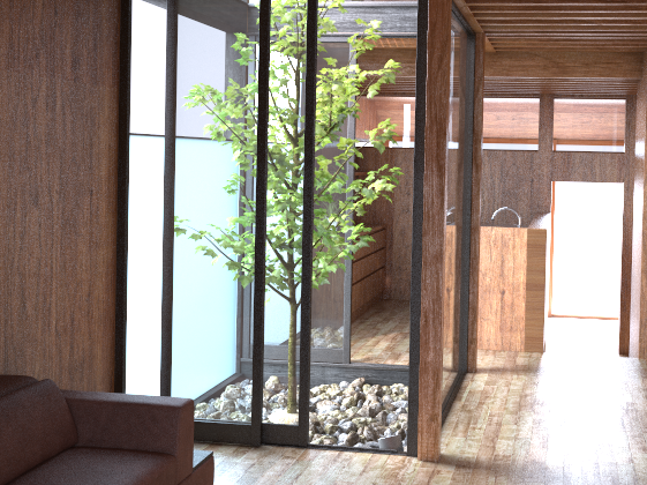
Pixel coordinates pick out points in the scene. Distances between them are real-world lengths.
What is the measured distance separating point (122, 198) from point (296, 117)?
975mm

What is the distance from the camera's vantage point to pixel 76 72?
472 cm

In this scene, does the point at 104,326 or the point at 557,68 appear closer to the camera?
the point at 104,326

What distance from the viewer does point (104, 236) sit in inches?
201

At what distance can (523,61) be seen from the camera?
794cm

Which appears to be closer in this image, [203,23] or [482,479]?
[482,479]

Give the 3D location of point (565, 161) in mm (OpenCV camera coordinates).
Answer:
(2388, -800, 9936)

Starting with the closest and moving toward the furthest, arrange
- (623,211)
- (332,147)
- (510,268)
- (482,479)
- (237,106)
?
(482,479)
(237,106)
(332,147)
(510,268)
(623,211)

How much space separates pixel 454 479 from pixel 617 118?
6113mm

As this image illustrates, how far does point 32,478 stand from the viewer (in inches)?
143

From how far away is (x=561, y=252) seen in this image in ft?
40.0

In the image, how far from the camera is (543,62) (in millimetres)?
7909

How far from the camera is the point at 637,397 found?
6.26 m

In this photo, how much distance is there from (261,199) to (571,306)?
7.93m

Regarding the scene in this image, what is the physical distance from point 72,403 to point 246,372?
1.20 meters

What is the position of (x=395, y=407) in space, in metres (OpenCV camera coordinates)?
(0.45, 1.04, 6.52)

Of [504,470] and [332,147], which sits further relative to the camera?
[332,147]

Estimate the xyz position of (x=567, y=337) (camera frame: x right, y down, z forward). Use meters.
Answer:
(2.61, 1.02, 10.85)

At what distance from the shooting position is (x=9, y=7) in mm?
4145

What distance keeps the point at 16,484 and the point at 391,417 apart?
9.82 ft

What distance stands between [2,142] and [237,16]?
1406 mm

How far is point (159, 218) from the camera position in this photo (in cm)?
519

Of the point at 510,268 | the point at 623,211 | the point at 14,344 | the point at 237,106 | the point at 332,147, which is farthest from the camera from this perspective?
the point at 623,211
